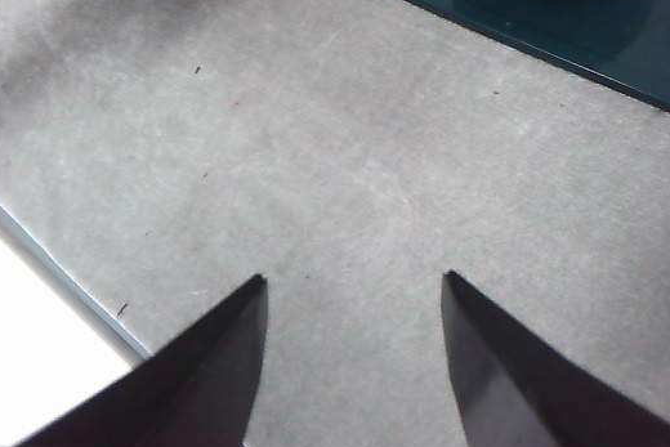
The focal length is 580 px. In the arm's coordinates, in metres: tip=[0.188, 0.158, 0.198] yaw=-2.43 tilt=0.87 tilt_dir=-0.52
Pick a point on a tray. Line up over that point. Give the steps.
Tray: at (660, 28)
Going straight down, the gripper lands at: (484, 365)
Gap right in the image ≈ 0.104 m
Gap up in the image ≈ 0.160 m
Image right, in the arm's axes = (cos(yaw), sin(yaw)) = (cos(-2.43), sin(-2.43)) = (-0.757, -0.653)
Image up, in the arm's axes = (-sin(yaw), cos(yaw)) = (0.653, -0.757)
Move = gap right × image right + gap up × image up = 0.104 × (-0.757, -0.653) + 0.160 × (0.653, -0.757) = (0.026, -0.189) m
Target = tip + move = (0.188, 0.158) + (0.026, -0.189) = (0.214, -0.031) m
Distance to move = √(0.026² + (-0.189)²) = 0.191 m
Lined up already (within 0.02 m)? 0.191 ≥ 0.02, so no
